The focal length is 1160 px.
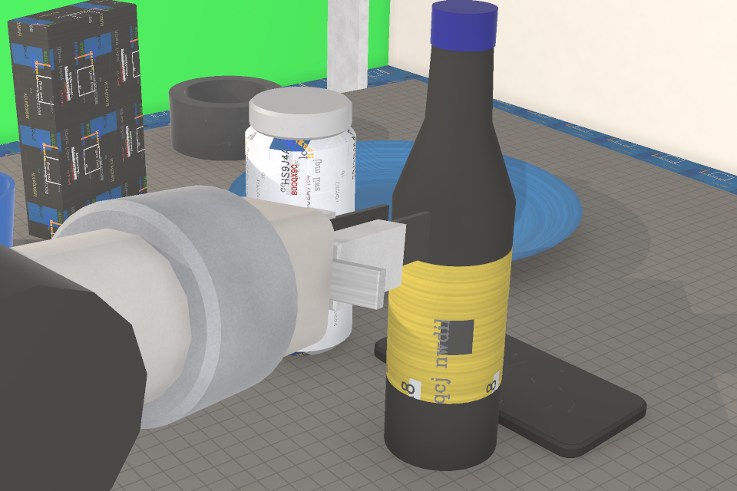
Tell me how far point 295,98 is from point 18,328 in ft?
1.36

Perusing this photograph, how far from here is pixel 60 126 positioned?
802mm

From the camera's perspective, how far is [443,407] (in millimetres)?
574

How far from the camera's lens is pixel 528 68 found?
3934mm

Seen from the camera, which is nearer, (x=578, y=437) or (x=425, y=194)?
(x=425, y=194)

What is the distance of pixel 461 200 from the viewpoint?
1.748ft

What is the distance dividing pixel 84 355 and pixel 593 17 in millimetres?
3563

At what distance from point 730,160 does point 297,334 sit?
3.22 m

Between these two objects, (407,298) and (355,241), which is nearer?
(355,241)

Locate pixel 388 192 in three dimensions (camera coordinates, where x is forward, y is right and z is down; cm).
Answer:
(93.6, 1.6, -4.3)

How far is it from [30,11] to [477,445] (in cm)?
314.9

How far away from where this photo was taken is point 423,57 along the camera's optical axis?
4.32m

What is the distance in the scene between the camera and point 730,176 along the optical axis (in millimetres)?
3414

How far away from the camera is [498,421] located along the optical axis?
62.9 cm

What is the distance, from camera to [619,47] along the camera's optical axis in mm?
3623

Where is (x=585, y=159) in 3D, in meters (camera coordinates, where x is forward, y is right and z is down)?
(1.034, 0.194, -0.077)

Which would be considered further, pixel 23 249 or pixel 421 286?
pixel 421 286
